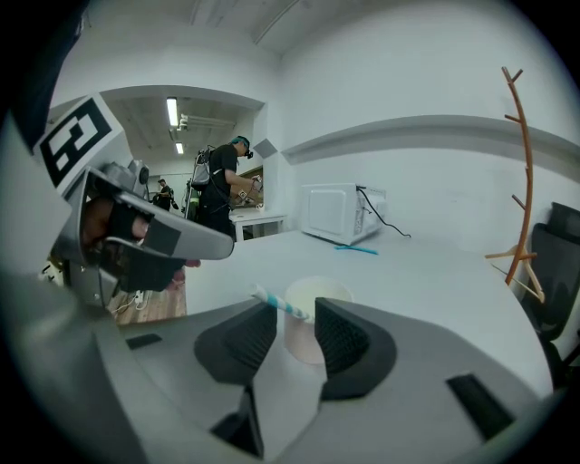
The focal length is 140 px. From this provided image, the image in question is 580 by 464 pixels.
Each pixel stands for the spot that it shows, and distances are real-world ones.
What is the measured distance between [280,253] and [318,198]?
29.6 centimetres

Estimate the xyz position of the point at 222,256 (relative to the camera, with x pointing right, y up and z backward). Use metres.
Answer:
(-0.067, -0.025, -0.121)

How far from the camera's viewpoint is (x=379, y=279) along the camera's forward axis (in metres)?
0.32

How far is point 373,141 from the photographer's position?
33.21 inches

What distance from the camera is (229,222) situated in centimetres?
124.2

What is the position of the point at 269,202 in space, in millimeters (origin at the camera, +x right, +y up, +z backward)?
(-306, 362, -1749)

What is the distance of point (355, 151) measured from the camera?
97.5 centimetres

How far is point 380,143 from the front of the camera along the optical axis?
2.660 ft

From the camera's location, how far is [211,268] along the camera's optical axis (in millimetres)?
365

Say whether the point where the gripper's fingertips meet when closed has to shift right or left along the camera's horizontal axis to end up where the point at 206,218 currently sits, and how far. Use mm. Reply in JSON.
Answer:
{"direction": "left", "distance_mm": 748}

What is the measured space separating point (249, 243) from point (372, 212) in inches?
22.56

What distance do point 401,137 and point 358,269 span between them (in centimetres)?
98.6

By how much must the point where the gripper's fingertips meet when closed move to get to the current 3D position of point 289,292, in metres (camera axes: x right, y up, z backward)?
(0.003, -0.024, -0.054)

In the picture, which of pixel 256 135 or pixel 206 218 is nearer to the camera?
pixel 206 218

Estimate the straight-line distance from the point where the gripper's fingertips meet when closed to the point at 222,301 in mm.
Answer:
217

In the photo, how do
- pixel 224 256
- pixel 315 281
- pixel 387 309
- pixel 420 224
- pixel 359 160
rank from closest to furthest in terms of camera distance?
pixel 224 256
pixel 315 281
pixel 387 309
pixel 420 224
pixel 359 160

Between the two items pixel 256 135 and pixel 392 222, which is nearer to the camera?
pixel 392 222

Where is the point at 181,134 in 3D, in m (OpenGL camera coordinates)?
(-3.392, 2.919, -2.965)

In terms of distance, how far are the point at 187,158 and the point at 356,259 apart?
6895mm

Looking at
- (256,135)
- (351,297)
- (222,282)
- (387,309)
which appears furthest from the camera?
(256,135)

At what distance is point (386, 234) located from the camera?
73.1 cm

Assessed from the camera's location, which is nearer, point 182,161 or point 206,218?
point 206,218

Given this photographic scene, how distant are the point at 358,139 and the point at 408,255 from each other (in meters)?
0.98

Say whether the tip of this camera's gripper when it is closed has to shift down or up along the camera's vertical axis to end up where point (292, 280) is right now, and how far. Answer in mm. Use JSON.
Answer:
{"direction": "down", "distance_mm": 72}

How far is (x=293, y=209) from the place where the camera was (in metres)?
1.68

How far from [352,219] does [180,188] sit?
6.67 m

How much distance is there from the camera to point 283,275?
34.7 cm
